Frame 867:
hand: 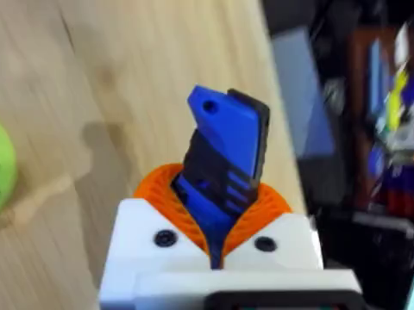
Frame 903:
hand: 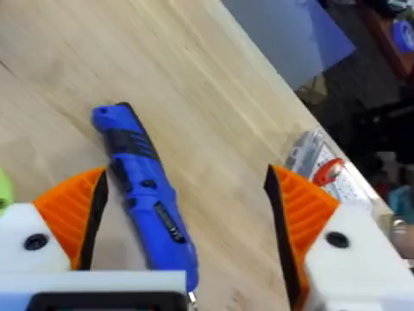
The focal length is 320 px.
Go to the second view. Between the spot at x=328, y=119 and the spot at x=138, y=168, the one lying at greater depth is the spot at x=328, y=119.
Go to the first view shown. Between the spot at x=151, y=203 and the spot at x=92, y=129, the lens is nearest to the spot at x=151, y=203.
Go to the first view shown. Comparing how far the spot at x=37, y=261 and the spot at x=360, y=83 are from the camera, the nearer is the spot at x=37, y=261.
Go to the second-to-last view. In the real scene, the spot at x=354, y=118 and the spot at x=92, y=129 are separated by one hundred twenty centimetres, point to point.
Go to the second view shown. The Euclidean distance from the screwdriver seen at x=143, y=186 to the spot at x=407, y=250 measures fifty-one centimetres.
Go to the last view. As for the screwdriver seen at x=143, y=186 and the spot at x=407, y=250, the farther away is the spot at x=407, y=250.
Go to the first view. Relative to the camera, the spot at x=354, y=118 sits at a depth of one hundred twenty-five centimetres.
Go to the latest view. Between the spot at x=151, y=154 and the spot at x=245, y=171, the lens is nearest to the spot at x=151, y=154.
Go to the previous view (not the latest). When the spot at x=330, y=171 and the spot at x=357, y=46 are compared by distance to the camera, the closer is the spot at x=357, y=46.
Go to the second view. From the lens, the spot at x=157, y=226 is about thirty-one centimetres away.
